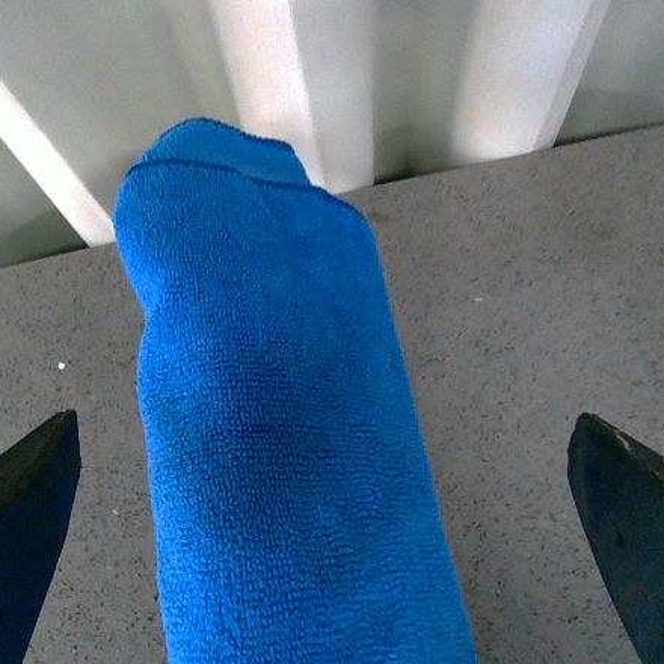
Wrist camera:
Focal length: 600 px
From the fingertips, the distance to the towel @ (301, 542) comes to seven centimetres.
